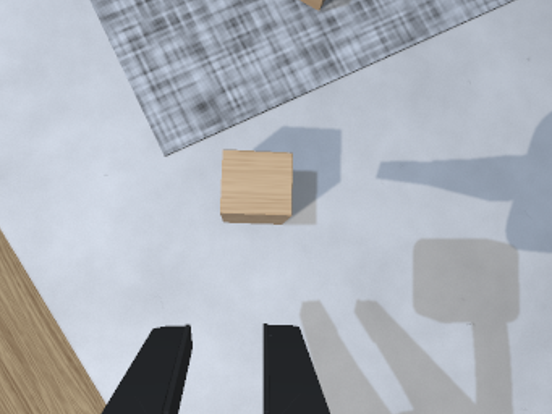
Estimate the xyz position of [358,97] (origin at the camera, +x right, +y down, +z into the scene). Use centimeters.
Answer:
(5.0, -6.7, 25.4)

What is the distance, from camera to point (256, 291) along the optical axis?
23.1cm

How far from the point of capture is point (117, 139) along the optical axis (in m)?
0.237

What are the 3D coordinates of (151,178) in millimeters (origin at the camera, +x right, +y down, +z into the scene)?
(-72, -16, 235)

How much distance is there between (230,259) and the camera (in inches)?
9.16

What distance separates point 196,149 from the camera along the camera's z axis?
0.240 meters

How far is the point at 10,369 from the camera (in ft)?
3.225

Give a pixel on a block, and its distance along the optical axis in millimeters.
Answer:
(256, 186), 194 millimeters

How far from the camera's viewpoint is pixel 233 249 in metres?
0.234

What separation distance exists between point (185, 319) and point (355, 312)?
0.097m

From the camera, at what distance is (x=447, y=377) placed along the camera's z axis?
9.22 inches

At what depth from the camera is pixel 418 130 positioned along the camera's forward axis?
0.833 feet
